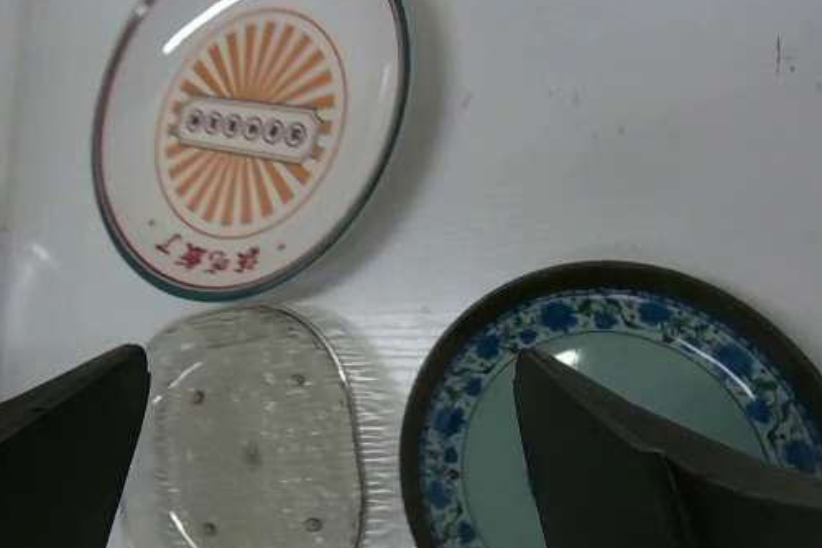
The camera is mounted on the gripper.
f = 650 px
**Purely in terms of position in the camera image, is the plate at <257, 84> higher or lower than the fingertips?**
higher

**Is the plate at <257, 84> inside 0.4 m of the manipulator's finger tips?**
yes

